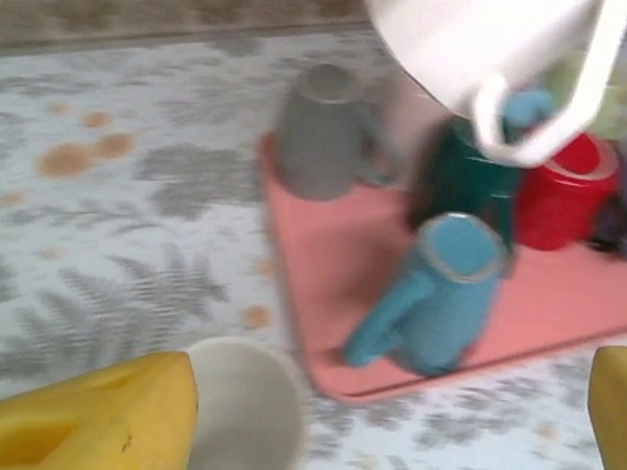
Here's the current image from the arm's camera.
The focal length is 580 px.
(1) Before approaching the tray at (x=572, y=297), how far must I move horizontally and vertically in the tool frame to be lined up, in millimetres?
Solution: In the gripper's frame, pointing the fingers straight at the tray at (x=572, y=297) calls for a shift of 156 mm right and 237 mm down.
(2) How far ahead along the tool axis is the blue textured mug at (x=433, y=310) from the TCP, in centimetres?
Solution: Along the gripper's pointing direction, the blue textured mug at (x=433, y=310) lies ahead of the fingertips by 21.9 cm.
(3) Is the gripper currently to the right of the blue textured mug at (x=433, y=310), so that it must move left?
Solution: No.
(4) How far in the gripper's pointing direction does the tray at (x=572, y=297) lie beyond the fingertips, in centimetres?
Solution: Counting only the direction the gripper points, the tray at (x=572, y=297) is ahead of the jaw tips by 31.4 cm.
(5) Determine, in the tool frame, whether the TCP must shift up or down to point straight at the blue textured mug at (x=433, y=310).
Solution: In gripper coordinates, the vertical direction toward the blue textured mug at (x=433, y=310) is down.
